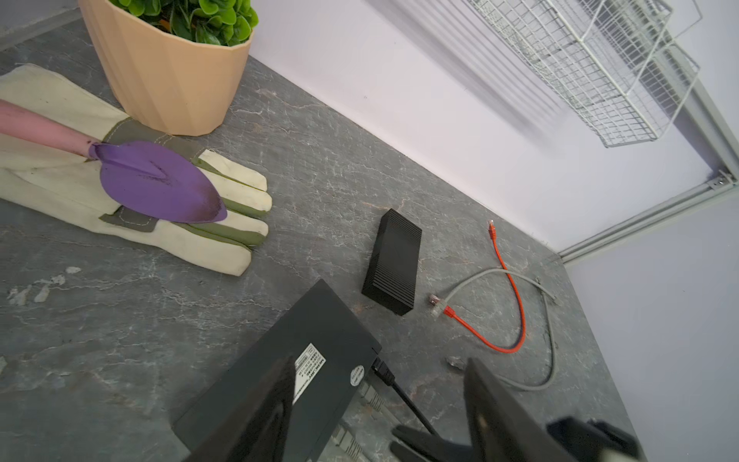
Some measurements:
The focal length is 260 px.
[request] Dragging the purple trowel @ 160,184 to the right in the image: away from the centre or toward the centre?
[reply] toward the centre
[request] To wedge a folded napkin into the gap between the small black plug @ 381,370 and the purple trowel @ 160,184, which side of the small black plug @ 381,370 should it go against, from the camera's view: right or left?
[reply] left
